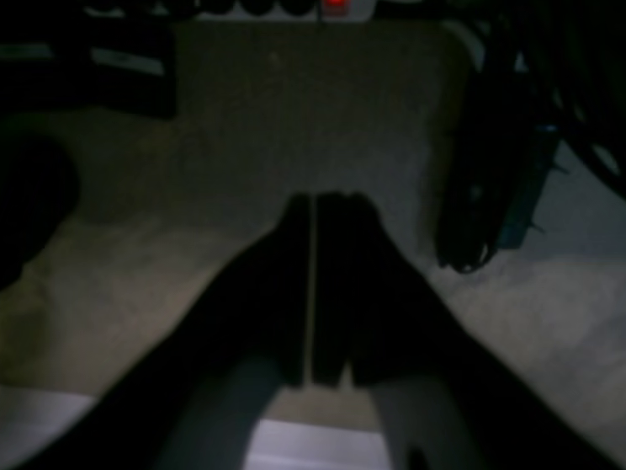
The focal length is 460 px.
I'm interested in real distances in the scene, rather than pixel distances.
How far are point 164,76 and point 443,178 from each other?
389 millimetres

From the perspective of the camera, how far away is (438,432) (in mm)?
65

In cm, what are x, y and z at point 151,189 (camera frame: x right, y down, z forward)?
(-25.5, -7.2, 73.2)

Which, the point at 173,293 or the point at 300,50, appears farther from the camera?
the point at 173,293

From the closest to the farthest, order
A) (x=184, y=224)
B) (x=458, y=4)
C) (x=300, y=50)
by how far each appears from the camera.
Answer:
(x=458, y=4) < (x=300, y=50) < (x=184, y=224)

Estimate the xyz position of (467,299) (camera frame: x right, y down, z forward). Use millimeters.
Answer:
(261, 109, 761)

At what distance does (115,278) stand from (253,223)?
0.31 metres

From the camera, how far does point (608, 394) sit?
2.734 feet

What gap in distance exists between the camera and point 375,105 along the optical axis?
611 mm

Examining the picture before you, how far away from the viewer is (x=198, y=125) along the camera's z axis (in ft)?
2.17

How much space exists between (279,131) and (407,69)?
0.19 metres

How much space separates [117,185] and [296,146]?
0.989 ft

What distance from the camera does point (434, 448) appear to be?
0.218 feet

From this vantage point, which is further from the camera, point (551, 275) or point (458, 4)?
point (551, 275)

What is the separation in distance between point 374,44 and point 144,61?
0.28m

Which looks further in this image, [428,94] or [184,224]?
[184,224]

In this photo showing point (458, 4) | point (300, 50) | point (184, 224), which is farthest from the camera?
point (184, 224)

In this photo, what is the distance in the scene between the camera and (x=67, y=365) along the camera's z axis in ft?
3.31

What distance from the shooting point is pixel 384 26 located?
56.3 centimetres

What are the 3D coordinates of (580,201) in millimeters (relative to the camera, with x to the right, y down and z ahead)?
(382, -47, 646)

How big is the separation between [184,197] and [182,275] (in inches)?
6.46

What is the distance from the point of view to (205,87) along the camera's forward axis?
2.071 ft

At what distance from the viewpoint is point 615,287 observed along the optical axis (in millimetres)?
715
